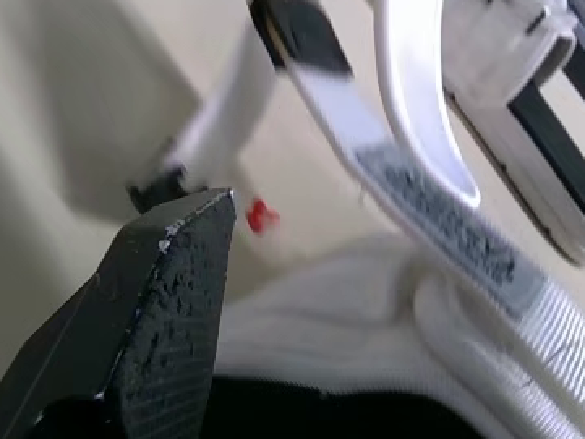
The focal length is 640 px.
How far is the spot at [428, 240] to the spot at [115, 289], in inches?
Roughly 1.9 in.

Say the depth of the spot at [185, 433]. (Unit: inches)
Roughly 3.1 in.

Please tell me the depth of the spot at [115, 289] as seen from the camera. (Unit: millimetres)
Roughly 71 mm.

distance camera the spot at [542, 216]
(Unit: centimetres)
Roughly 35.5 cm.

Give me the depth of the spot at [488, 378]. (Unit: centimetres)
Roughly 9.4 cm.

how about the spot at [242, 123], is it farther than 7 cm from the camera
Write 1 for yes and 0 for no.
1

